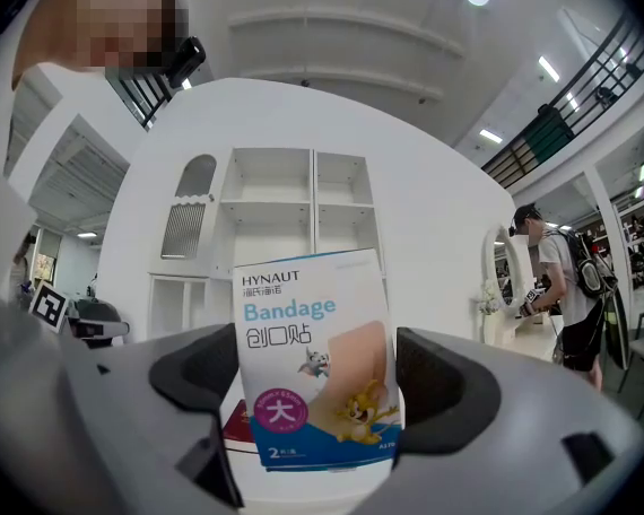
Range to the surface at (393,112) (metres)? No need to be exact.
3.39 metres
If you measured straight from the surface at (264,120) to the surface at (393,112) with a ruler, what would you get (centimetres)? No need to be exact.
423 centimetres
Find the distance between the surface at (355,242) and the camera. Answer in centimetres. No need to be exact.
94 centimetres
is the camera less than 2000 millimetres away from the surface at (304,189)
yes
